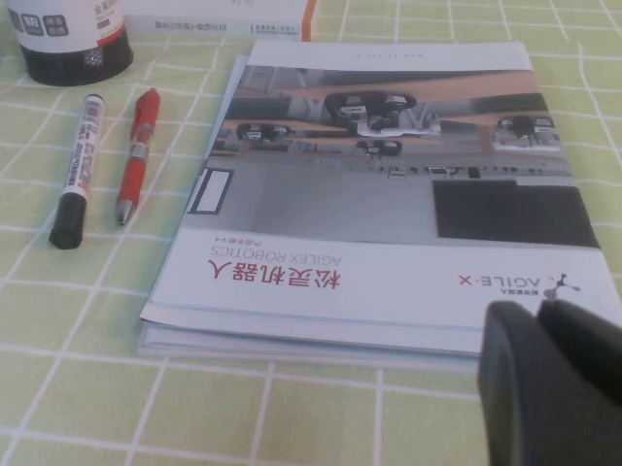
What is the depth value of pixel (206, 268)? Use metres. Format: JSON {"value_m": 0.288}
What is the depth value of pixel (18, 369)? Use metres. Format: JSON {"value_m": 0.259}
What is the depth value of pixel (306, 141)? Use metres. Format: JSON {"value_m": 0.370}
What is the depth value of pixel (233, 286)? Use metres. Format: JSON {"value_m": 0.280}
